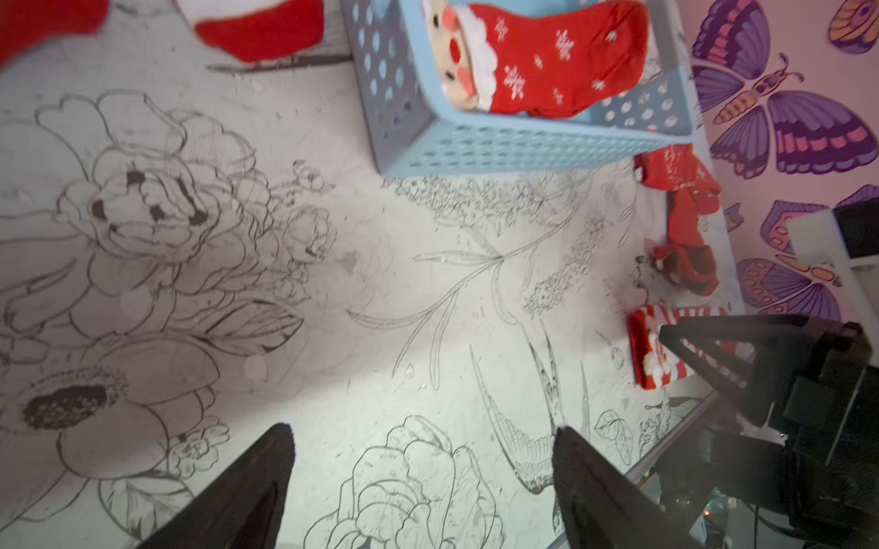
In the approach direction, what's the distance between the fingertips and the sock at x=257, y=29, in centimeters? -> approx. 14.8 centimeters
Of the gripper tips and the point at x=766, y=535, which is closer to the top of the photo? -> the gripper tips
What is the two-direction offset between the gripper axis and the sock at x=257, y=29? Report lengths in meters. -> left 0.093 meters, up 0.122 meters
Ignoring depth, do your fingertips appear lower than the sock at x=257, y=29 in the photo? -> yes
